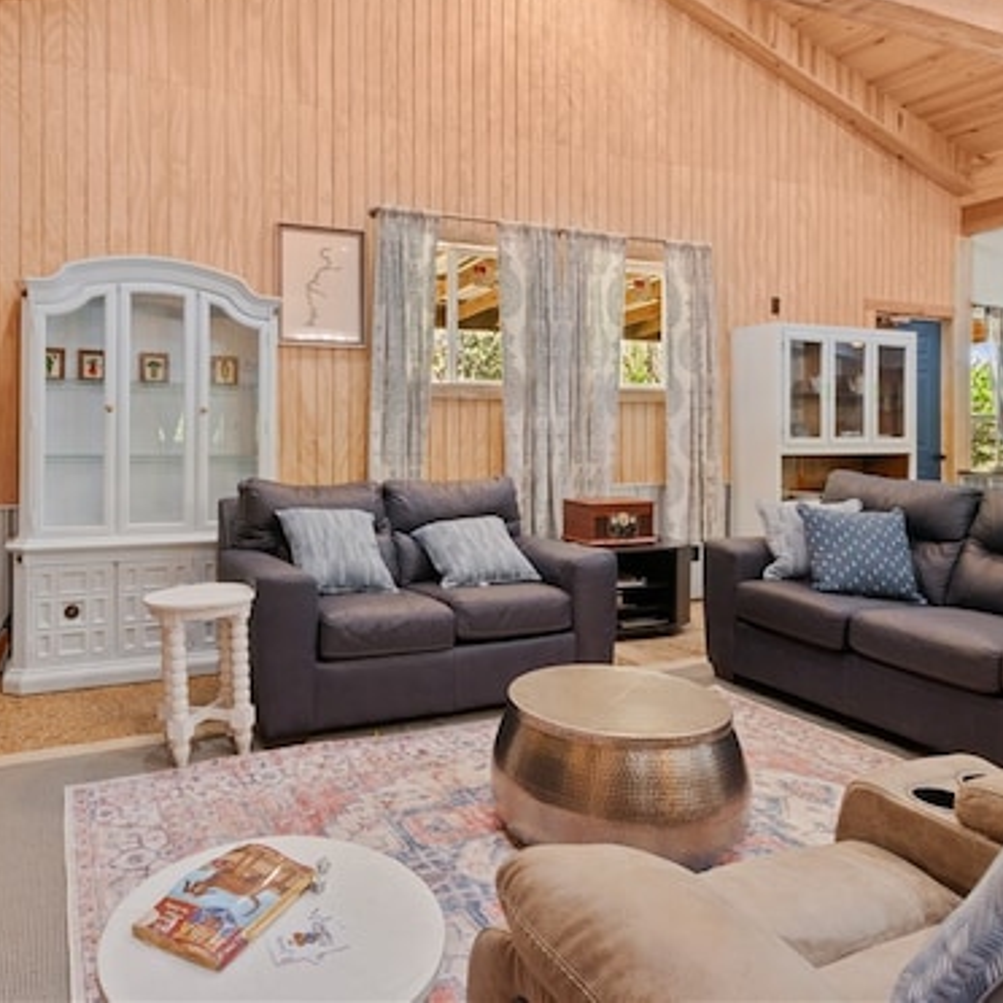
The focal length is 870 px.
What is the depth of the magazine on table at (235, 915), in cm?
141.6
